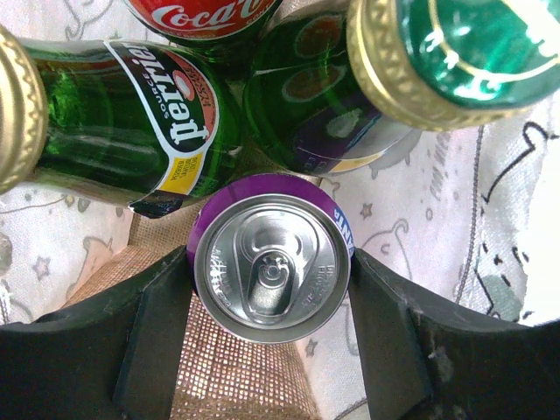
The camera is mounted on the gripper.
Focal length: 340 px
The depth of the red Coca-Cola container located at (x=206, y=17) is 8.4 centimeters.
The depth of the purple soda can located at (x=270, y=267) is 11.3 centimeters.
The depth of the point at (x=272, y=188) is 11.0 centimeters.
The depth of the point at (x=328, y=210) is 11.2 centimeters.
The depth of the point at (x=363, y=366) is 11.8 centimeters.
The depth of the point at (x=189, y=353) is 13.1 centimeters.
